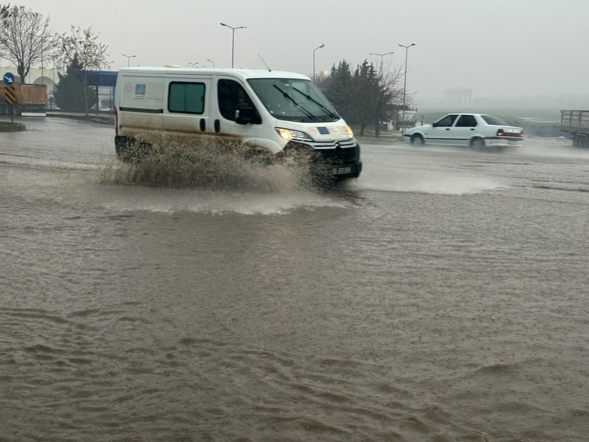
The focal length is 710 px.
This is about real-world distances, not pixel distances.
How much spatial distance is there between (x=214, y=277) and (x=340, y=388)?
2.44 metres

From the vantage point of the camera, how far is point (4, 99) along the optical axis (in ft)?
161

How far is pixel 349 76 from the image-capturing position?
67.6 metres

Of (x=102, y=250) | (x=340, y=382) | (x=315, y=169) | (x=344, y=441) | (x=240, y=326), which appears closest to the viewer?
(x=344, y=441)

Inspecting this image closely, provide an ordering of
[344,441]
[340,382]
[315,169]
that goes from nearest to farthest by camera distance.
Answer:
[344,441] → [340,382] → [315,169]

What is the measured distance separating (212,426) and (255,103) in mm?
8194

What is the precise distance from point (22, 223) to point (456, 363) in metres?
5.80

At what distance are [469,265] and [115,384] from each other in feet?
12.3

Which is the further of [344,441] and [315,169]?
[315,169]

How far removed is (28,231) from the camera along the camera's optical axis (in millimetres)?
7698

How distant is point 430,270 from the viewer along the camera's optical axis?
6.21 m

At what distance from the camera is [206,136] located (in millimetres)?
11357

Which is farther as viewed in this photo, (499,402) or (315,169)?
(315,169)

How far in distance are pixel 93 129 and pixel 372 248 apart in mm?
28256

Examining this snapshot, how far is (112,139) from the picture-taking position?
2538 cm

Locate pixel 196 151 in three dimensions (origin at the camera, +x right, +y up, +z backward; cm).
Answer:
(-159, 112, -1145)

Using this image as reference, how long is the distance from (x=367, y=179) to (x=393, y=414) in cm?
1035

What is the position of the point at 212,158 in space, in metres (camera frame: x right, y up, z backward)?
(-1.30, 0.98, -11.22)

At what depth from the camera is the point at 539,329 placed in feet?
15.2

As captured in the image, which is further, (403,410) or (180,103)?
(180,103)

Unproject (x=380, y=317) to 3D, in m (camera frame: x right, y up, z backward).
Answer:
(0.59, -0.66, -4.87)

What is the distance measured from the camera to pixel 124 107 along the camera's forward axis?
12465mm

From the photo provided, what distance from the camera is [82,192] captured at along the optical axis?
1061 centimetres
